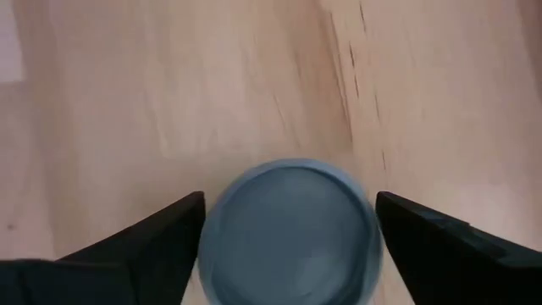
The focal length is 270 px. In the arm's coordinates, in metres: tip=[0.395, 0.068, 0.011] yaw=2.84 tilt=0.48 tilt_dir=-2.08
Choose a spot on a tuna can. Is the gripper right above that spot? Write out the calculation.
Tuna can: pixel (290, 229)
Spot straight below the gripper: (294, 201)
Error right in the image ≈ -0.003 m
Error up in the image ≈ -0.010 m
Image right, in the arm's axes = (cos(yaw), sin(yaw)) = (cos(2.84), sin(2.84)) = (-0.955, 0.297)
Image up, in the arm's axes = (-sin(yaw), cos(yaw)) = (-0.297, -0.955)
Move = error right × image right + error up × image up = -0.003 × (-0.955, 0.297) + (-0.010) × (-0.297, -0.955) = (0.006, 0.009) m
Target = tip + move = (0.395, 0.068) + (0.006, 0.009) = (0.401, 0.077) m
Length of the move = √(0.006² + 0.009²) = 0.011 m
Lined up (within 0.02 m)? 0.011 < 0.02, so yes
